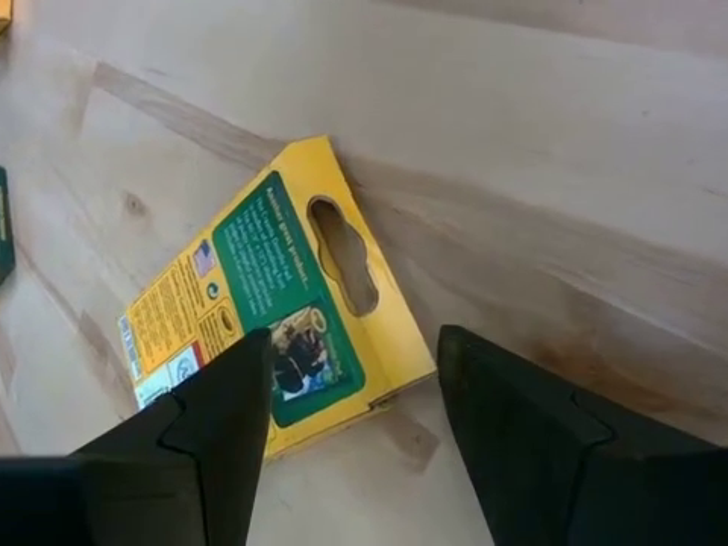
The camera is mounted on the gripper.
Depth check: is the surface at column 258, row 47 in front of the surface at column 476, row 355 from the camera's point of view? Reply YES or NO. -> NO
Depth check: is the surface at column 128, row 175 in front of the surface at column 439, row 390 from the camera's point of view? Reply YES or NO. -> NO
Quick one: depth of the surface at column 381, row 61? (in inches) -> 4.9
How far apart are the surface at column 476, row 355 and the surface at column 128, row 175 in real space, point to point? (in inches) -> 6.7
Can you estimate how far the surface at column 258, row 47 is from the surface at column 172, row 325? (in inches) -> 3.7
